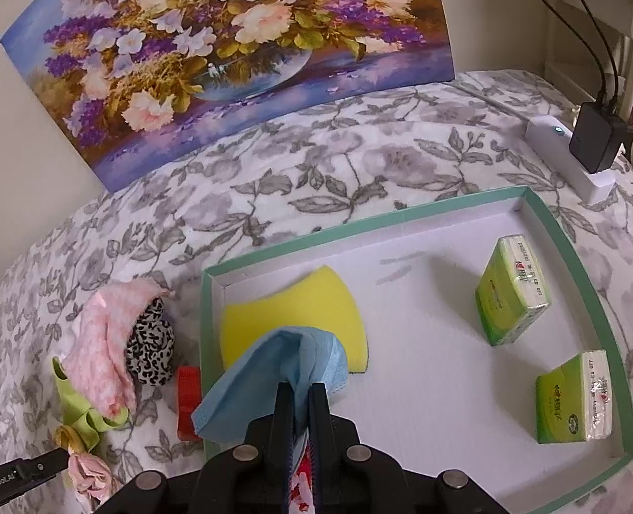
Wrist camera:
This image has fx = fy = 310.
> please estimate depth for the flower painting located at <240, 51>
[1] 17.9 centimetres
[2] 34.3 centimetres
2
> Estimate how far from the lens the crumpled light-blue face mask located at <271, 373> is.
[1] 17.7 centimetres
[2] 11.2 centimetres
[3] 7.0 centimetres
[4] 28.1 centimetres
2
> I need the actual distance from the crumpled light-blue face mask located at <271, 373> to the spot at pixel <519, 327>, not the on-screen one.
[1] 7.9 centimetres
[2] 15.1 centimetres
2
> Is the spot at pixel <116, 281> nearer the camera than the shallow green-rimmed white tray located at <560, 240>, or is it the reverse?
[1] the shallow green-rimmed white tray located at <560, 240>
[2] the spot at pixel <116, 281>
1
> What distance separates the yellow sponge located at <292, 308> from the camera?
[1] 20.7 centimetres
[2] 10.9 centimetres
1
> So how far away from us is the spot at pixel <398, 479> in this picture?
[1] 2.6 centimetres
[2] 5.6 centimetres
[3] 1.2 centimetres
2
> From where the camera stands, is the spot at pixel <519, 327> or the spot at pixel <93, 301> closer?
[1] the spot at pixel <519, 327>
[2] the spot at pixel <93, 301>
1
